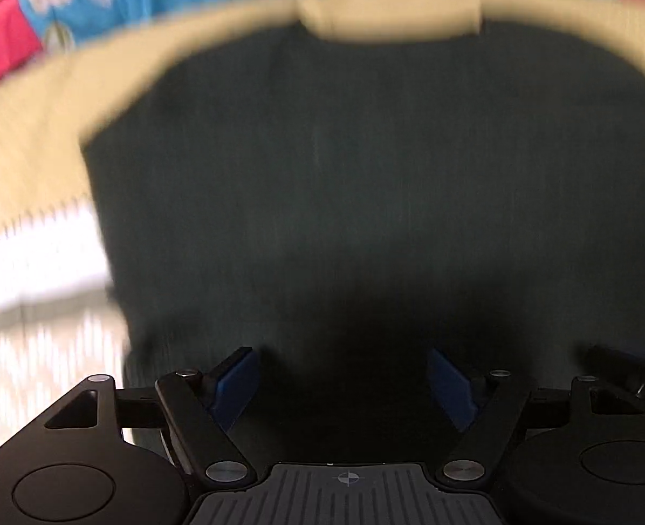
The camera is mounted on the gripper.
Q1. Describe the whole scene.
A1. A large dark piece of cloth lies spread over a yellowish surface, with the black arms of a gripper along the bottom of the view. Some pale patterned material is on the left, and bits of bright blue and pink show in the top left corner.

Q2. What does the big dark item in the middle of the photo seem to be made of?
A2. It seems to be made of woven fabric.

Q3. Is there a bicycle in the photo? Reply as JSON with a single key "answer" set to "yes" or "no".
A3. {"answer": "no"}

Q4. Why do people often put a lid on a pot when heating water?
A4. A lid keeps the heat in, so the water boils sooner.

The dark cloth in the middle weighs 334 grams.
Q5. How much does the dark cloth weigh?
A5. The dark cloth weighs 334 grams.

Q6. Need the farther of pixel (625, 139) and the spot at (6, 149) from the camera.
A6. The spot at (6, 149)

